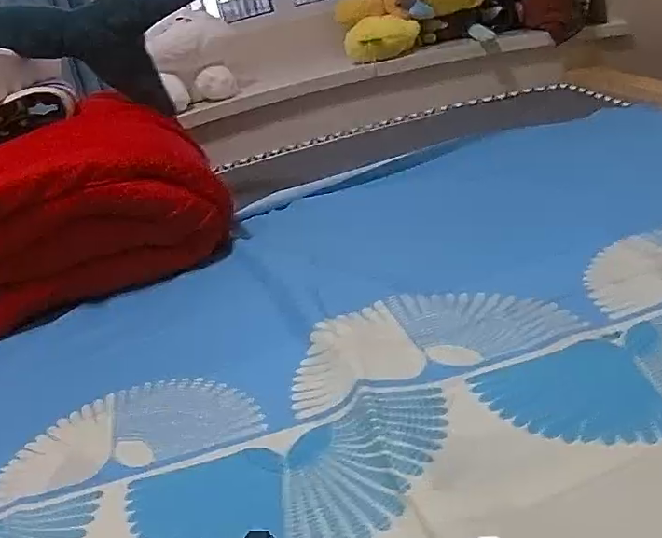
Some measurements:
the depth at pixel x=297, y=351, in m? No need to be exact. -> It's 0.65m away.
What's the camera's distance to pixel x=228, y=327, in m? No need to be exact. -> The camera is 0.74m from pixel x=228, y=327.
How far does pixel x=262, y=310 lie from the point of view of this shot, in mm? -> That's 760mm.
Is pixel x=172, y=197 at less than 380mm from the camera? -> No.
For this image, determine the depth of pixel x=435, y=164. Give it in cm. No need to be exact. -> It's about 110cm away.
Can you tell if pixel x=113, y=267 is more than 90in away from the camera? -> No.
